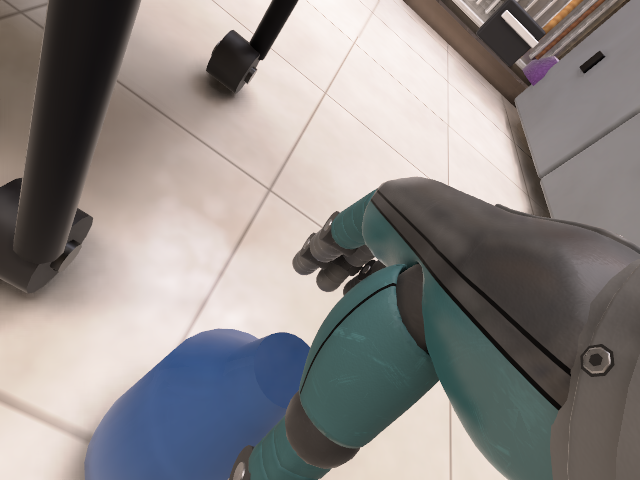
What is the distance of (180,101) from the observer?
64.9cm

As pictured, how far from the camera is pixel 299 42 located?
1.034 metres

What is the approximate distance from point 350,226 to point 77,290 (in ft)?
1.190

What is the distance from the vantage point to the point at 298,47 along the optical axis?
1.015 meters

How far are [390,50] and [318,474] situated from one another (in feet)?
5.108

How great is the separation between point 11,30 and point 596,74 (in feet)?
5.572

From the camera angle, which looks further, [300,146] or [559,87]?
[559,87]

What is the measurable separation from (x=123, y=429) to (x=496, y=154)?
5.141 ft

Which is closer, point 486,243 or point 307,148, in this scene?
point 486,243

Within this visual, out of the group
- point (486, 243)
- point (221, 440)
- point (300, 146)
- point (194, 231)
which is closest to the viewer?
point (486, 243)

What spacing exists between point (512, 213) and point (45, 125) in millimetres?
243

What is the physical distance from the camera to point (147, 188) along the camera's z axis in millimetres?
522

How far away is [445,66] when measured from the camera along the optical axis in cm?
179.7

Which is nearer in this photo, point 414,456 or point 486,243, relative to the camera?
point 486,243

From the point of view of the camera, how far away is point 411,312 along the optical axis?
0.086 m

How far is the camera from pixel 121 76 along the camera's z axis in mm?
603

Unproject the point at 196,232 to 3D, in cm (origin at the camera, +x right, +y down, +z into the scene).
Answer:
(-16.4, -1.0, 53.0)

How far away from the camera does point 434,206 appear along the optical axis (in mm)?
101

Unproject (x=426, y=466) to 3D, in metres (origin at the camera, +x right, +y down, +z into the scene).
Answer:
(0.145, 0.309, 0.545)

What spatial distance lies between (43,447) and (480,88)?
2.139m

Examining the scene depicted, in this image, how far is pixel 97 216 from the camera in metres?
0.462

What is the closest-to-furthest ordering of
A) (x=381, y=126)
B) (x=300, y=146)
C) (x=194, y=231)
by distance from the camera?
(x=194, y=231), (x=300, y=146), (x=381, y=126)

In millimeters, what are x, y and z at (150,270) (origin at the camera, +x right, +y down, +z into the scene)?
(-197, 35, 464)
